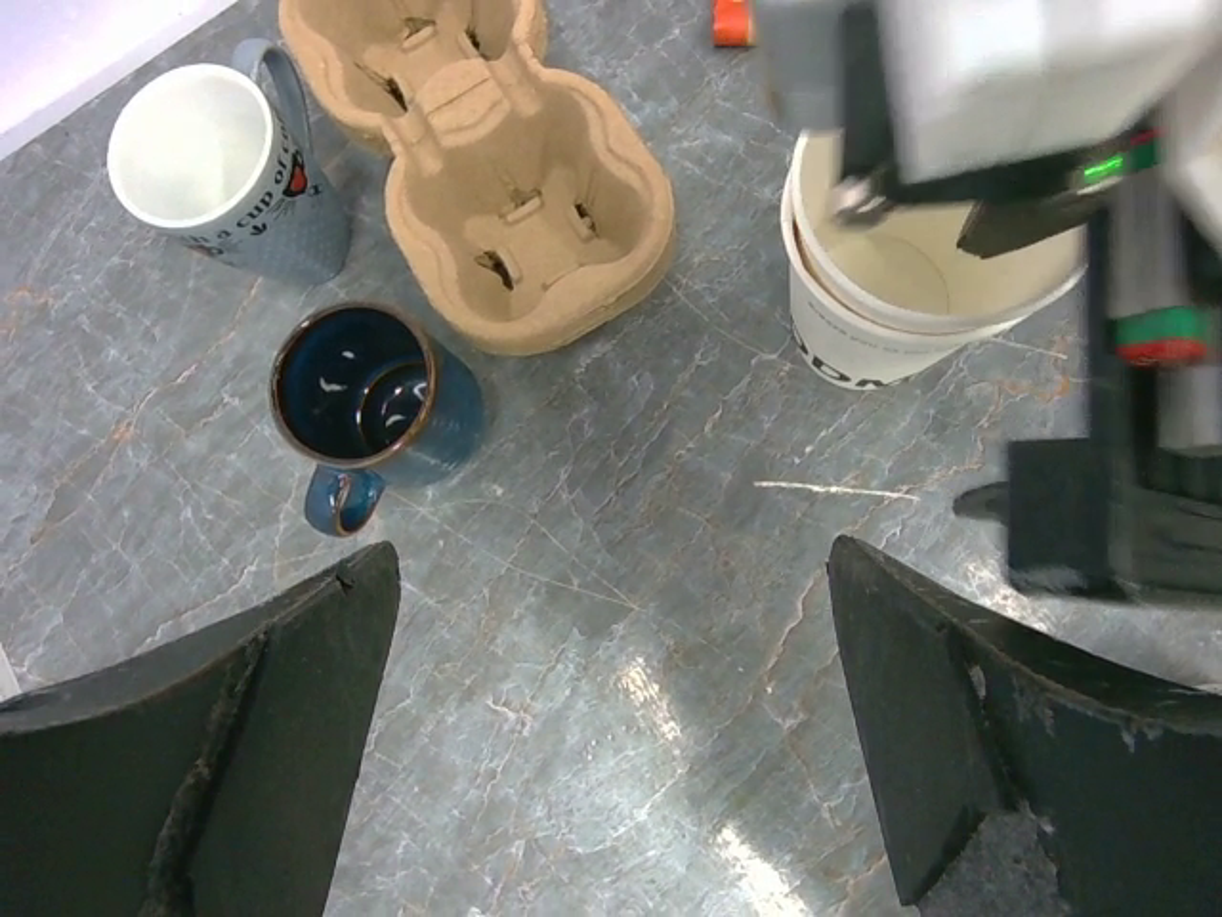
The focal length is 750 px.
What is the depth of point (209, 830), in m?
0.081
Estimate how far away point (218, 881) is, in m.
0.083
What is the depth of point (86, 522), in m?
0.367
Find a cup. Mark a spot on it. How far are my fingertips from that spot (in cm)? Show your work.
Where the fingertips would meet: pixel (613, 555), depth: about 14.9 cm
Cup: pixel (214, 167), depth: about 30.2 cm
Ahead = object depth - fingertip depth = 30.2 - 14.9 = 15.3 cm
Right of the fingertips: about -16.4 cm
Down from the fingertips: about -13.8 cm
Straight-line distance = sqrt(ahead^2 + right^2 + down^2) = sqrt(15.3^2 + (-16.4)^2 + (-13.8)^2) = 26.3 cm
